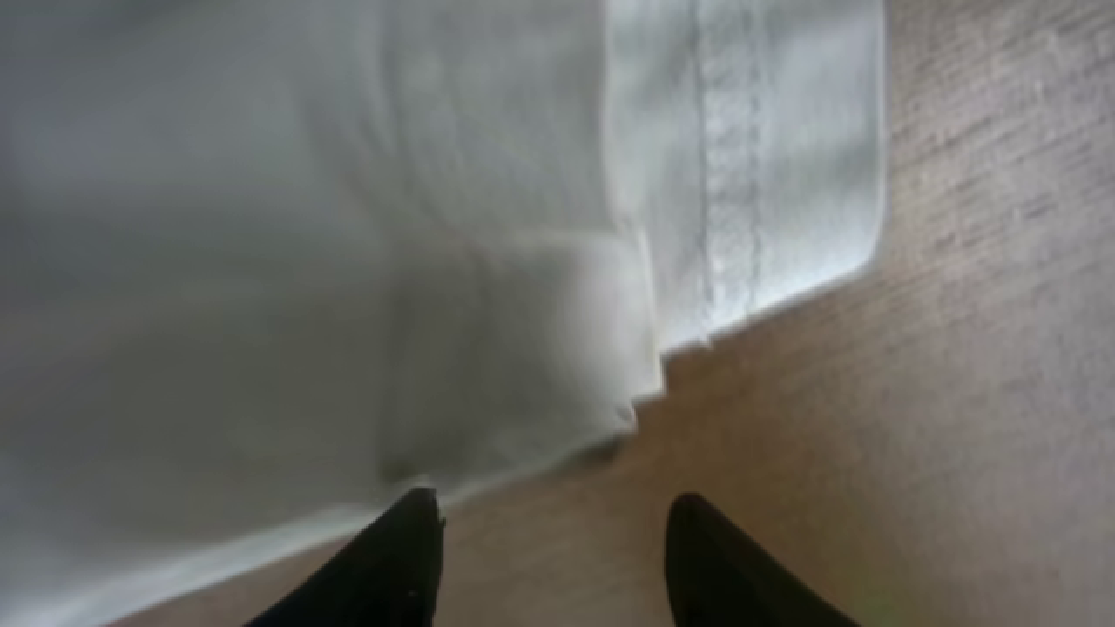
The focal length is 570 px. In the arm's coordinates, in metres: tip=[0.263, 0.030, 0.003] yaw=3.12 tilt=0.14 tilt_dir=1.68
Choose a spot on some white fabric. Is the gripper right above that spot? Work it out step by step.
White fabric: at (380, 218)
Spot straight below the gripper: (550, 458)
Offset right in the picture ~ -0.024 m
Offset up in the picture ~ 0.048 m
Picture right, in the arm's axes = (cos(yaw), sin(yaw)) = (cos(3.12), sin(3.12)) = (-1.000, 0.022)
Picture up, in the arm's axes = (-sin(yaw), cos(yaw)) = (-0.022, -1.000)
Move = offset right * picture right + offset up * picture up = -0.024 * (-1.000, 0.022) + 0.048 * (-0.022, -1.000) = (0.023, -0.049) m
Goal = tip + move = (0.263, 0.030) + (0.023, -0.049) = (0.286, -0.019) m
Distance to move = sqrt(0.023**2 + (-0.049)**2) = 0.054 m
Lined up (within 0.02 m)? 0.054 >= 0.02, so no
